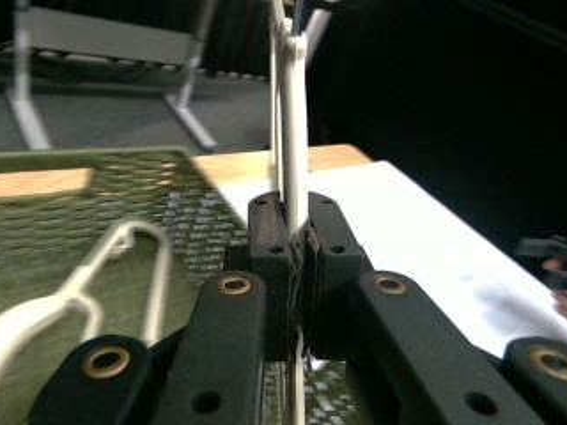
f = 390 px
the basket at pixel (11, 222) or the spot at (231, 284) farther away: basket at pixel (11, 222)
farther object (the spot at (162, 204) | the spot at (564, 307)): spot at (564, 307)
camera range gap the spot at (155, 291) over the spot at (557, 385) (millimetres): 302
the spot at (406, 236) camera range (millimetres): 665
